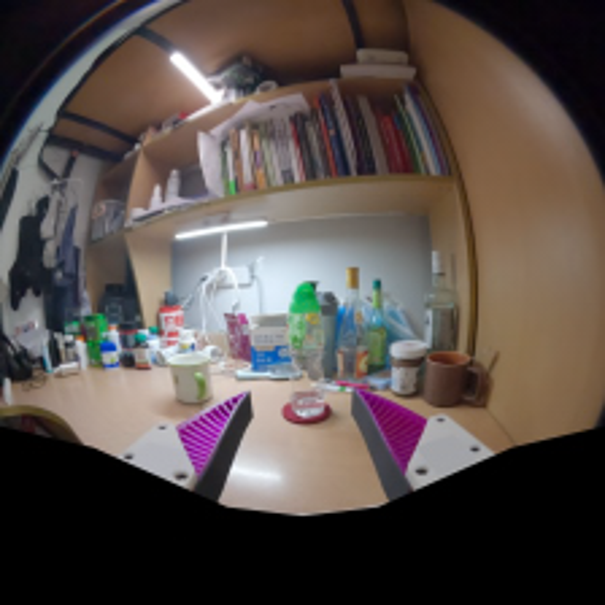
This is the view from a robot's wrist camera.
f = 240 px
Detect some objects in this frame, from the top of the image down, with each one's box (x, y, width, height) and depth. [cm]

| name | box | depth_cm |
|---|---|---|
| book | [330, 78, 27, 98] | 44.5 |
| book | [357, 95, 32, 81] | 42.3 |
| book | [319, 95, 29, 81] | 44.5 |
| book | [311, 105, 21, 73] | 48.2 |
| book | [248, 124, 19, 65] | 52.3 |
| book | [240, 124, 17, 68] | 52.5 |
| clear glass bottle | [424, 251, 32, 100] | 47.6 |
| clear glass bottle | [338, 267, 29, 114] | 53.6 |
| green glass bottle | [367, 281, 19, 92] | 57.1 |
| clear plastic bottle | [289, 284, 35, 135] | 36.9 |
| brown mug | [421, 351, 65, 57] | 35.1 |
| light green mug | [167, 351, 46, 51] | 41.1 |
| red round coaster | [281, 402, 51, 22] | 40.2 |

